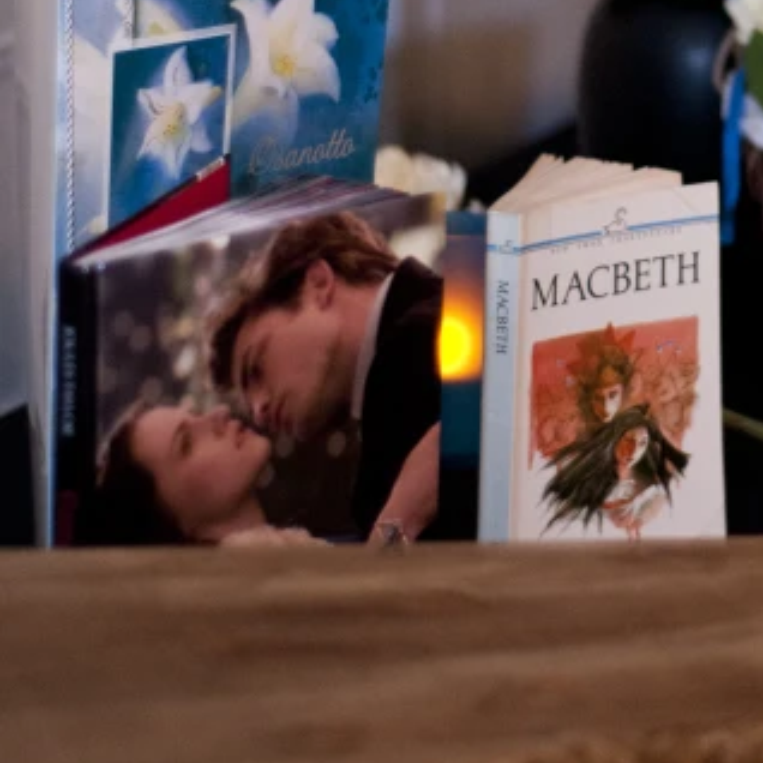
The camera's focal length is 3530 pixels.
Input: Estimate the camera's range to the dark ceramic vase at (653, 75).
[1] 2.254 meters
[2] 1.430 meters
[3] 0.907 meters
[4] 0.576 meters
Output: 1
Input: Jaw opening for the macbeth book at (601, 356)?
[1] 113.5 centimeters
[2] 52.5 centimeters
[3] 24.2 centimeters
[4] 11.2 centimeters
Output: 4
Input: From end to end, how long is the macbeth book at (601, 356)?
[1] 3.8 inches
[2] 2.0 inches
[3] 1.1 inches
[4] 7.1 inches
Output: 4
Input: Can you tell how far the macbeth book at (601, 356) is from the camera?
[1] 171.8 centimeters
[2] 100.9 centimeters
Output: 1
